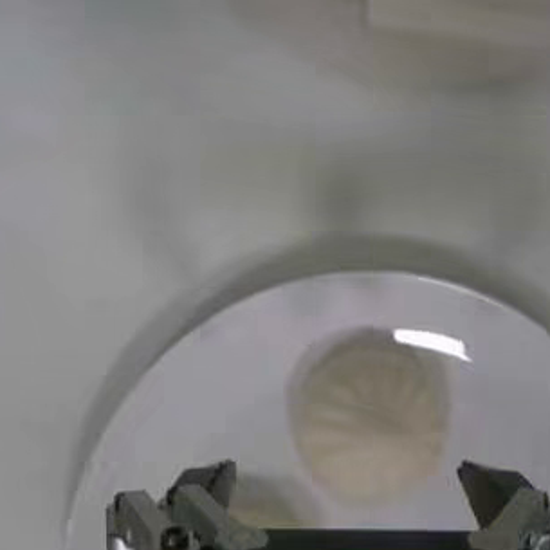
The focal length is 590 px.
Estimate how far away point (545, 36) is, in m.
0.353
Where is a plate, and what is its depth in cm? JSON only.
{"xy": [172, 381], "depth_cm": 30.1}
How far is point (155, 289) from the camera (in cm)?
32.3
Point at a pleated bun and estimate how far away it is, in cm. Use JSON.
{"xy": [374, 415], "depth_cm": 32.8}
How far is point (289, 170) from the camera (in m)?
0.334
